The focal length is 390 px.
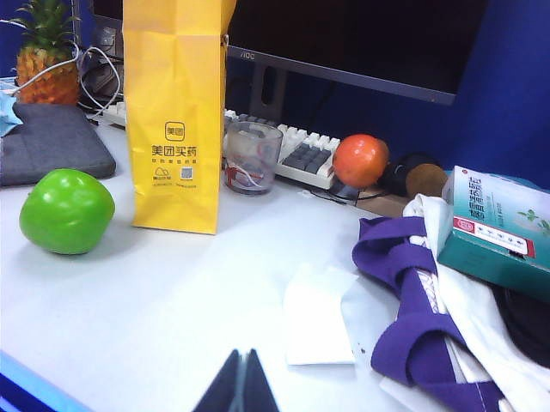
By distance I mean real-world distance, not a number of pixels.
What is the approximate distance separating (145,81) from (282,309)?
250mm

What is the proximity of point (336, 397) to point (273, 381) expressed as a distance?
1.87 inches

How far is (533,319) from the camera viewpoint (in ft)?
1.052

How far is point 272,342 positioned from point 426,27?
429 millimetres

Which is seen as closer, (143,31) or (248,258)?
(143,31)

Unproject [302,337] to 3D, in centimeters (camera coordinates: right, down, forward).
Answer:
(2.0, 11.4, 33.5)

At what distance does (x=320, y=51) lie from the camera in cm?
56.3

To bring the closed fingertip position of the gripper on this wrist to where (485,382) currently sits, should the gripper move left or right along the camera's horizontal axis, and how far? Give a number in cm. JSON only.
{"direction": "right", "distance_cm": 14.9}

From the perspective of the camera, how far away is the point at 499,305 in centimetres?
34.6

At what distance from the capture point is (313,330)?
34.5cm

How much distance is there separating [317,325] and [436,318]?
0.101m

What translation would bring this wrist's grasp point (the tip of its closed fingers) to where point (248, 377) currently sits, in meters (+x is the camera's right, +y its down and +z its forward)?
(0.002, 0.000, -0.012)

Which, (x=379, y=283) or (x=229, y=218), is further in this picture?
(x=229, y=218)

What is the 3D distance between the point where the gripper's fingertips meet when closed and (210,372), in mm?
220

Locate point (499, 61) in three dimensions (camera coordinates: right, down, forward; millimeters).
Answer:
(327, -214, 584)

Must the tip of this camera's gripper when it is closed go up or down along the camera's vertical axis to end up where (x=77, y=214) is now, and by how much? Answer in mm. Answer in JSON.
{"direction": "up", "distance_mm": 29}

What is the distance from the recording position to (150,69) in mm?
367

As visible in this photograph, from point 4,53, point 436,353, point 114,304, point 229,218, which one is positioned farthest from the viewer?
point 4,53

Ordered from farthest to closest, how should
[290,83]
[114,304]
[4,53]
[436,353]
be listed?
[4,53] > [290,83] > [114,304] > [436,353]

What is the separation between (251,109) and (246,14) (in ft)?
0.627

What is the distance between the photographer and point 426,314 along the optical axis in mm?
310

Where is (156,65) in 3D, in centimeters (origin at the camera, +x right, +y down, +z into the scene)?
(-11.5, -13.0, 36.6)

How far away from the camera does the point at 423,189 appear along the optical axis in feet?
1.655

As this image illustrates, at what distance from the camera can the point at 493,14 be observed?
0.562m

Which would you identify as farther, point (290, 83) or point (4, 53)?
point (4, 53)

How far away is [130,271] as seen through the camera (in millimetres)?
378

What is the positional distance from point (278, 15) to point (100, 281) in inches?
17.01
